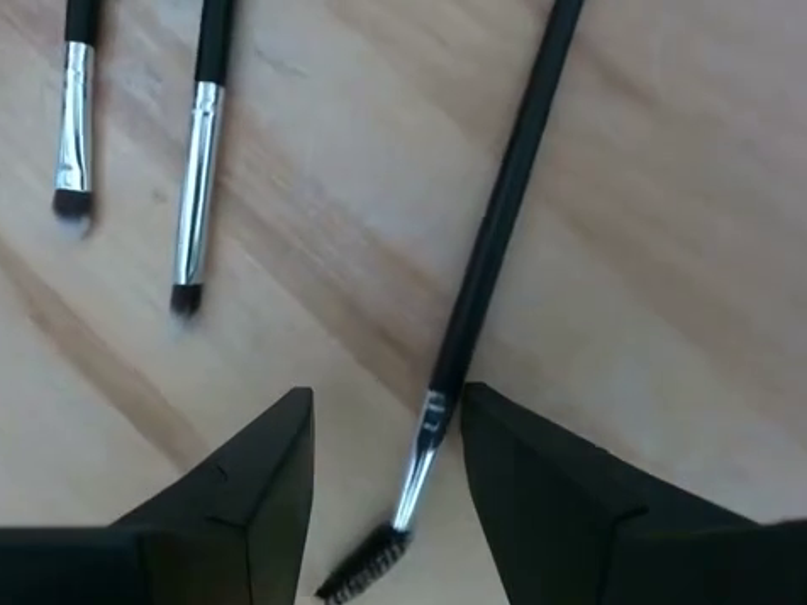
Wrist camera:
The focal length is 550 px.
[request] Could you work out the full three-part move from my fingertips to the spoolie brush at pixel [382, 549]?
[reply] 0.1 cm to the right; 2.6 cm down; 1.1 cm back
[request] How do I reposition the tool tip sideways and up or down so it's aimed at the dark handle at pixel [514, 175]?
[reply] 2.1 cm to the right; 4.6 cm up
